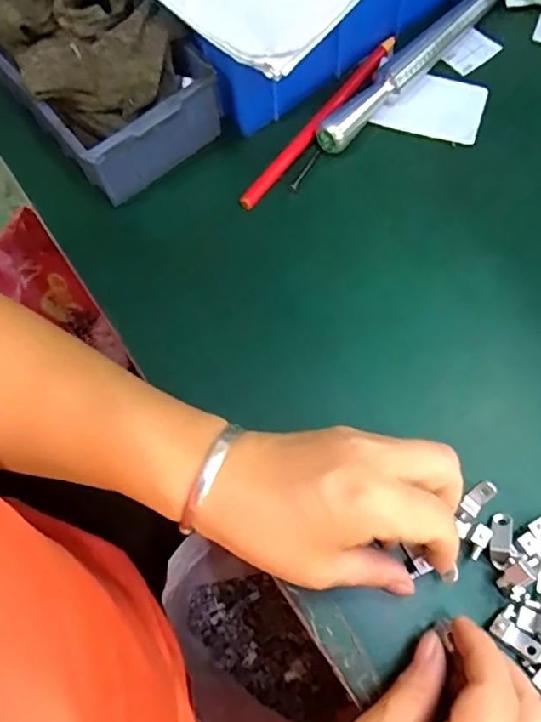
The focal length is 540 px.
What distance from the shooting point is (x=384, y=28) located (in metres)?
0.382

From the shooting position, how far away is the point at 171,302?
1.137ft

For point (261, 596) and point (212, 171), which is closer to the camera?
point (212, 171)

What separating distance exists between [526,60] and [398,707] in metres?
0.422

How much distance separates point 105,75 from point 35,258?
53.5 cm

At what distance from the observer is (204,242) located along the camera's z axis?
35.6 cm

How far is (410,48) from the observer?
0.370m

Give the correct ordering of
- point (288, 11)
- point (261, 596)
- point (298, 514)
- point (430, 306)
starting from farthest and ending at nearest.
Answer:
point (261, 596) > point (430, 306) > point (288, 11) > point (298, 514)

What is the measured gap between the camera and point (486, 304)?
0.322 meters

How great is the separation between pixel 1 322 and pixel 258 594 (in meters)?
0.621

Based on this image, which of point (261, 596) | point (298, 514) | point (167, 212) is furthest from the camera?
point (261, 596)

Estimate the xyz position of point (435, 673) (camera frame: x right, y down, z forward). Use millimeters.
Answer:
(74, 140, 235)

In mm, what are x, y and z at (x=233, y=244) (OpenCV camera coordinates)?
(-24, -74, 352)

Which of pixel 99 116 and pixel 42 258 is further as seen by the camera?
pixel 42 258

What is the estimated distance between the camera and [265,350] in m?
0.327

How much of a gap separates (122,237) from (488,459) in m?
0.267

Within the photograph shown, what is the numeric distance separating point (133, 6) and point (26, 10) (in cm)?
9.3

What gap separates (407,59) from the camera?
36.8 centimetres

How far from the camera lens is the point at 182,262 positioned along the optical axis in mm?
353

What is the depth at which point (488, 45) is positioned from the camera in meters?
0.389

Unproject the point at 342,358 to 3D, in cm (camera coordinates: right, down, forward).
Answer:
(4.3, -0.1, 32.4)

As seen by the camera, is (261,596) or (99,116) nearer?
(99,116)

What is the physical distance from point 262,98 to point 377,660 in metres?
0.341
